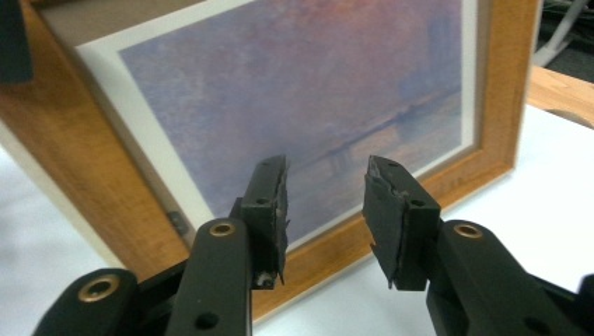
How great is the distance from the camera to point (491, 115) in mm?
193

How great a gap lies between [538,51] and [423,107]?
5.254 feet

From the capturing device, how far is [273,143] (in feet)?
0.460

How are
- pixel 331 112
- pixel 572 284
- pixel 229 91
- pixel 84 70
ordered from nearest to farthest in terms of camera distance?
pixel 84 70, pixel 229 91, pixel 331 112, pixel 572 284

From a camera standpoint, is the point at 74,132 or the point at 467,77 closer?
the point at 74,132

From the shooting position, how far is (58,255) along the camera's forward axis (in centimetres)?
22.2

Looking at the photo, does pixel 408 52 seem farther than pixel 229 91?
Yes

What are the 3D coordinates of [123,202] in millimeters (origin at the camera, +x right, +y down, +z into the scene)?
(-67, 14, 119)

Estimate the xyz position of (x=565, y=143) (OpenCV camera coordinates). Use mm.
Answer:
(217, -19, 244)

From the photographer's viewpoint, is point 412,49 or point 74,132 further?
point 412,49

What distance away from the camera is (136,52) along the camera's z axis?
104mm

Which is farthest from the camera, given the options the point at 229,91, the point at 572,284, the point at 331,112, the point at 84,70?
the point at 572,284

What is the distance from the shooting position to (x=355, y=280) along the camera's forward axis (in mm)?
191

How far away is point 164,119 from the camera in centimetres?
11.7

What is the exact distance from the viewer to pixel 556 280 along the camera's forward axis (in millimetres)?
180

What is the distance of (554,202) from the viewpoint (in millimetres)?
212

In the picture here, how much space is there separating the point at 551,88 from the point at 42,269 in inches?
19.03

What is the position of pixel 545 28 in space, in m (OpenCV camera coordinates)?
(1.144, -0.639, 1.390)

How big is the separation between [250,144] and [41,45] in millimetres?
77

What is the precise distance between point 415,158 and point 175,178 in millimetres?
136

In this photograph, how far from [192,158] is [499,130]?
0.195 meters

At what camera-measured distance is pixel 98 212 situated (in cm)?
11.4

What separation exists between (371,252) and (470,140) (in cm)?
9.6
